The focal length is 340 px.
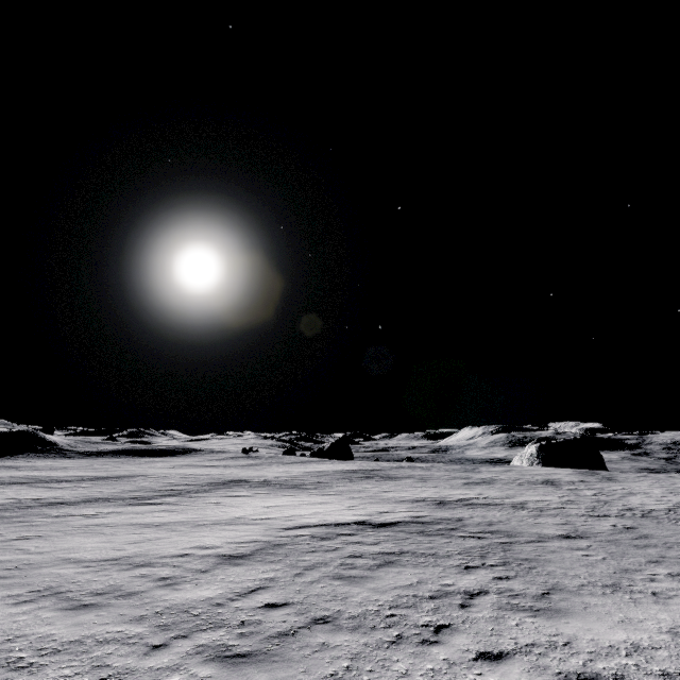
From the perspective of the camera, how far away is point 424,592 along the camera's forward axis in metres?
7.80

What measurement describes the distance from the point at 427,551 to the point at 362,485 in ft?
74.1

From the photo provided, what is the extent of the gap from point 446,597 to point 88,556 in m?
10.6

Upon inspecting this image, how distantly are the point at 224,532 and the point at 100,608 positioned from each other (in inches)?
283

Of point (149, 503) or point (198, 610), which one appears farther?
point (149, 503)

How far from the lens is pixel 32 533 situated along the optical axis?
45.6ft

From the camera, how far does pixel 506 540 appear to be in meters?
12.8

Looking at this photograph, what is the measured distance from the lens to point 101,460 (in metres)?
63.0

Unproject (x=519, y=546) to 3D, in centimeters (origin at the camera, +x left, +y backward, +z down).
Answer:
(-628, -1192, 725)

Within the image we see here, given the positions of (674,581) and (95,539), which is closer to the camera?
(674,581)

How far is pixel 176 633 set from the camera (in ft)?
19.2

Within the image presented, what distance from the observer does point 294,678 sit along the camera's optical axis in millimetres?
4699

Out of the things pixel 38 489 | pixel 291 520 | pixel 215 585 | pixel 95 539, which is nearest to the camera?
pixel 215 585

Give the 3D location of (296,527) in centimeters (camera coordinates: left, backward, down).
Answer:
(185, -1464, 808)

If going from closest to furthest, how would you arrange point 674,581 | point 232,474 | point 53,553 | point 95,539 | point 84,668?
point 84,668
point 674,581
point 53,553
point 95,539
point 232,474

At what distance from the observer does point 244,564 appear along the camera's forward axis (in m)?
9.65

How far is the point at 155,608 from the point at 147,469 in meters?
47.7

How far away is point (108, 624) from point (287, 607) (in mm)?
3234

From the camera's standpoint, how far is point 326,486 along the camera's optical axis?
31594mm

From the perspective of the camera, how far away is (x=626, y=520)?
55.5 ft

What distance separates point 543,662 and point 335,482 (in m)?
30.6

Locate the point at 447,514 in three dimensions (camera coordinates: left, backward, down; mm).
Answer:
(-5685, -17922, 9213)

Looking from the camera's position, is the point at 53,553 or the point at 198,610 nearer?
the point at 198,610
